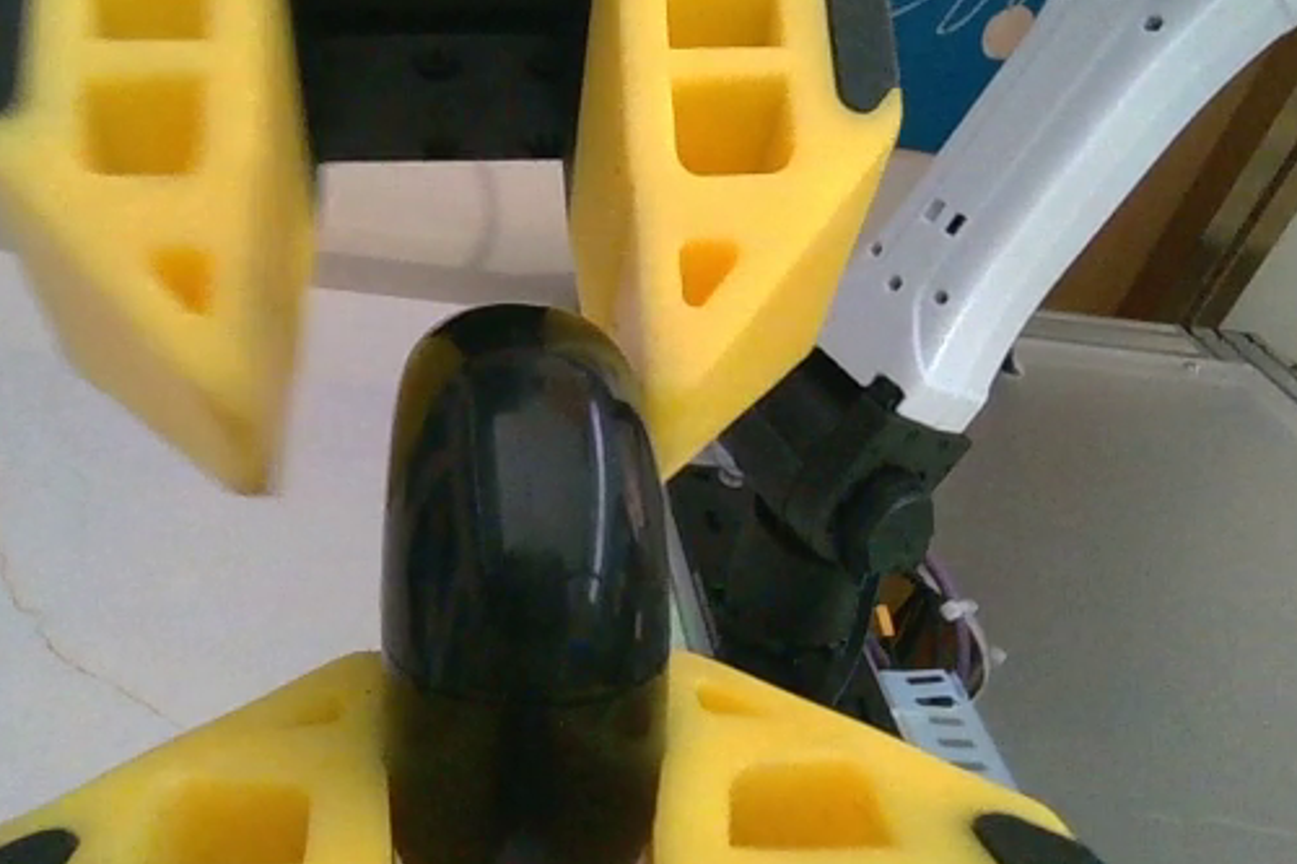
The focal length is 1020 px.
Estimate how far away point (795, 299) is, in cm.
9.1
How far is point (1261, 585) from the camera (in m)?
0.57
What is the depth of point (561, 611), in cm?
6.3
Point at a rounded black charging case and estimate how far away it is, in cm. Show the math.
Position in the image: (530, 624)
Endpoints: (382, 616), (670, 616)
Apparent span = 670 - 382 = 288 px
True span: about 1.9 cm
Depth = focal length * true span / apparent span = 1020 * 1.9 / 288 = 6.7 cm
